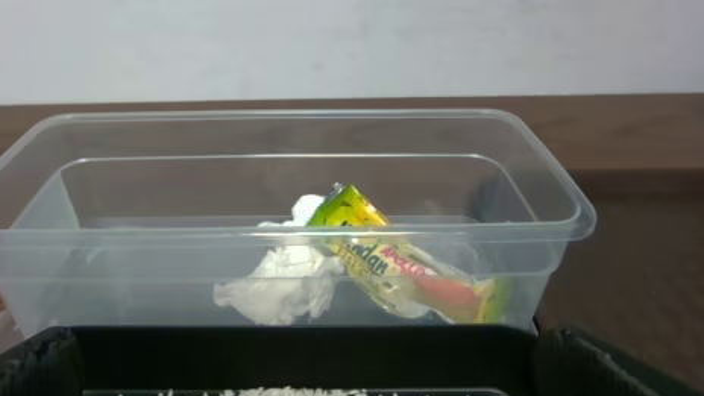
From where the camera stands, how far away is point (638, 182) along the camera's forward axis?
1.515 ft

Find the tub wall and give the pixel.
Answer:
(25, 220)

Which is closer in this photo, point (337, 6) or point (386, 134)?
point (386, 134)

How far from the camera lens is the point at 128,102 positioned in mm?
588

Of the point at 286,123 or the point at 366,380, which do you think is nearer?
the point at 366,380

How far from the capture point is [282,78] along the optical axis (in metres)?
0.594

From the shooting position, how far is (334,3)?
0.554 metres

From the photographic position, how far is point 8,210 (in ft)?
0.868

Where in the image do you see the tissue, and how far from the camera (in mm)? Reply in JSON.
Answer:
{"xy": [281, 287], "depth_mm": 246}

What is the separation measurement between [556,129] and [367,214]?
341mm

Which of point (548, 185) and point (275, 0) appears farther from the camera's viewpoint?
point (275, 0)

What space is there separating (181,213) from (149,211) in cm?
2.4

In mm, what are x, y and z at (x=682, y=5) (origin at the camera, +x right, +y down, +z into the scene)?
(383, -226, 598)

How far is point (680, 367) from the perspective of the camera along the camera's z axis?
30.3cm

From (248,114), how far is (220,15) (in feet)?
0.917

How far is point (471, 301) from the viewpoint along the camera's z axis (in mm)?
265

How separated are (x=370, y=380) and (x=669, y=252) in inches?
10.23

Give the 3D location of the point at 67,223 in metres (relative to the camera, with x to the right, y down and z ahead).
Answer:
(-0.198, 0.018, 0.327)

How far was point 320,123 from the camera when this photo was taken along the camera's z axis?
13.08 inches
